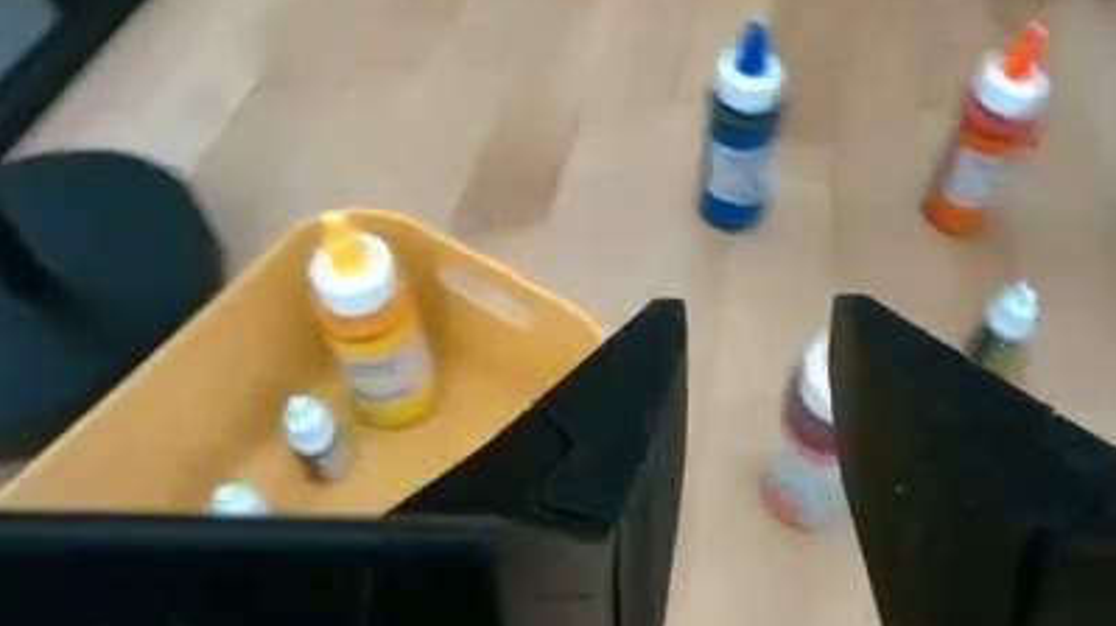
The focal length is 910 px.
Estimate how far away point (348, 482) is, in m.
0.36
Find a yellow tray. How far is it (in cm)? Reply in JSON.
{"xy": [177, 437], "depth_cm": 32.3}
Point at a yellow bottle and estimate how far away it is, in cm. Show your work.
Pixel: (376, 339)
Edge pixels: (324, 333), (412, 304)
Apparent size = sqrt((412 - 324)**2 + (333 - 304)**2) = 93 px
Physical size ~ 3.2 cm
Depth = focal length * physical size / apparent size = 910 * 3.2 / 93 = 31.3 cm
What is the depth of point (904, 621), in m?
0.08
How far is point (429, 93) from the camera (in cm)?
51.2
